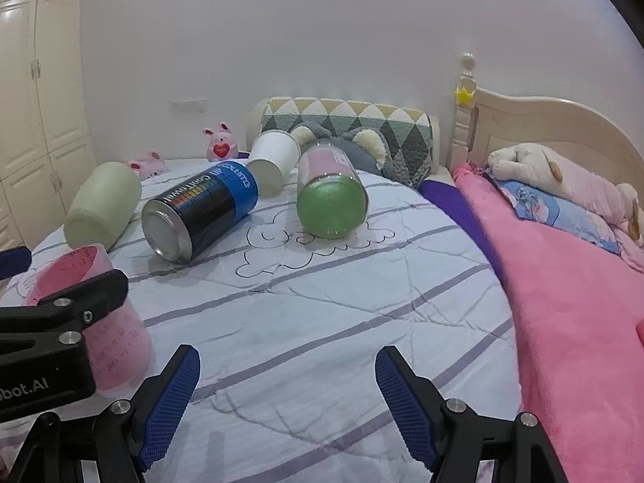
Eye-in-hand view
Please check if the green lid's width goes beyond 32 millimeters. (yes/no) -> Yes
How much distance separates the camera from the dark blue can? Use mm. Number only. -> 222
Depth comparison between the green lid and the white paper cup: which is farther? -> white paper cup
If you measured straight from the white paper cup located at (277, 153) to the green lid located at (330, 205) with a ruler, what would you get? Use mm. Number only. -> 144
